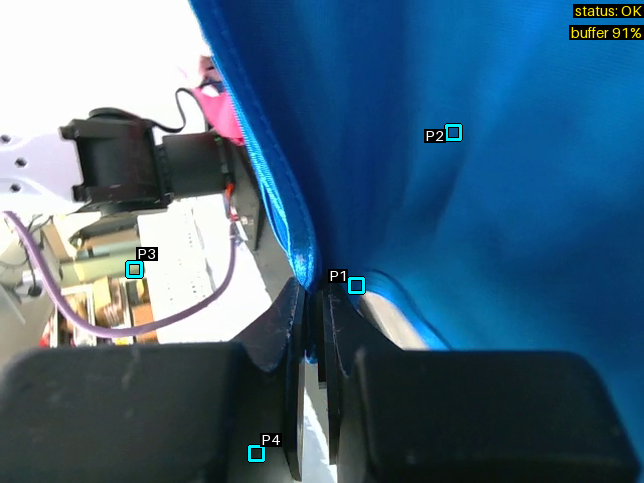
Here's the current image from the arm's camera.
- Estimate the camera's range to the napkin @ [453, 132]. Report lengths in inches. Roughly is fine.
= 5
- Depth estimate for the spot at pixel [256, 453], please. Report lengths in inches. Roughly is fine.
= 2
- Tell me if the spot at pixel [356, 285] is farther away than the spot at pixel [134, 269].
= no
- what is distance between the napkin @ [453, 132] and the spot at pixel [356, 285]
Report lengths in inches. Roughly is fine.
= 3
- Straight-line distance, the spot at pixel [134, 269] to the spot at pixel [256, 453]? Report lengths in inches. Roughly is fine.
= 205
